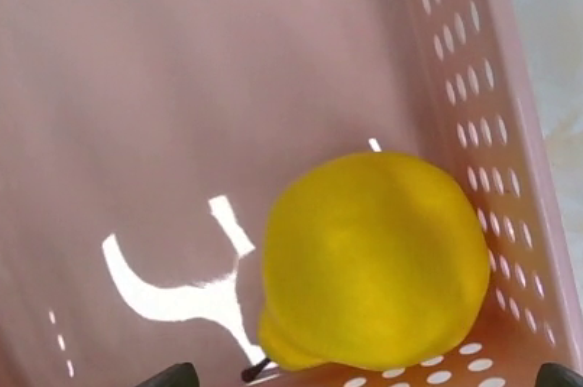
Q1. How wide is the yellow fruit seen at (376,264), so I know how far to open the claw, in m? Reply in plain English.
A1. To fit around the yellow fruit seen at (376,264), the fingers should spread 0.070 m.

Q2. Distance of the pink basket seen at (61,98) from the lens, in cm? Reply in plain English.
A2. The estimated depth of the pink basket seen at (61,98) from the camera is 22.5 cm.

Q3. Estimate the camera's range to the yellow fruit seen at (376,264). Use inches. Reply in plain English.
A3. The distance from the camera to the yellow fruit seen at (376,264) is 7.0 in.

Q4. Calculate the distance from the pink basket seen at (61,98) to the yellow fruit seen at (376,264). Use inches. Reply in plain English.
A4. Taking depth into account, the pink basket seen at (61,98) and the yellow fruit seen at (376,264) are 5.5 in apart.

